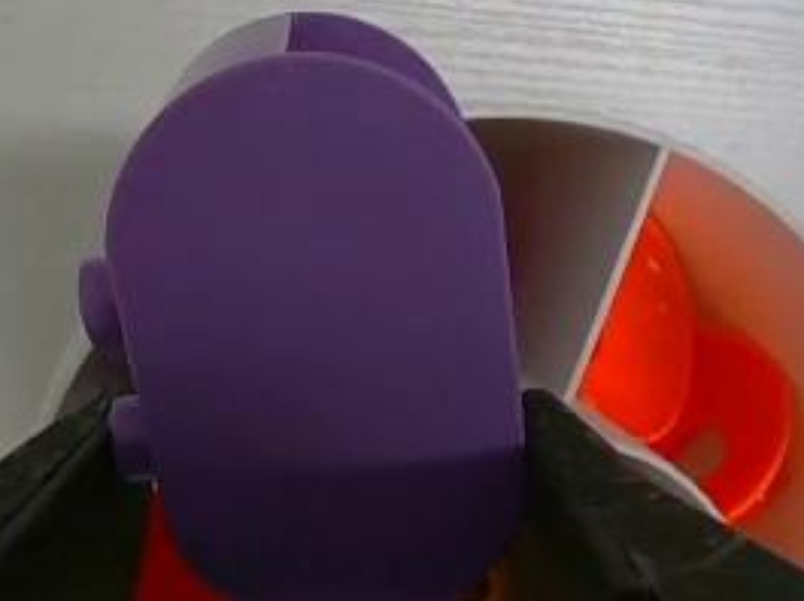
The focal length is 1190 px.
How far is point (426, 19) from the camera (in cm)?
26.3
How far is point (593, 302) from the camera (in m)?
0.175
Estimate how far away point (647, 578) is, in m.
0.085
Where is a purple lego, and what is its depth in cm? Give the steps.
Pixel: (307, 235)
Edge pixels: (125, 346), (510, 303)
Size in the image = sqrt((510 - 125)^2 + (346 - 303)^2) = 387 px
Actual size ≈ 3.9 cm
Distance from the camera = focal length * actual size / size in the image = 1190 * 3.9 / 387 = 12.0 cm
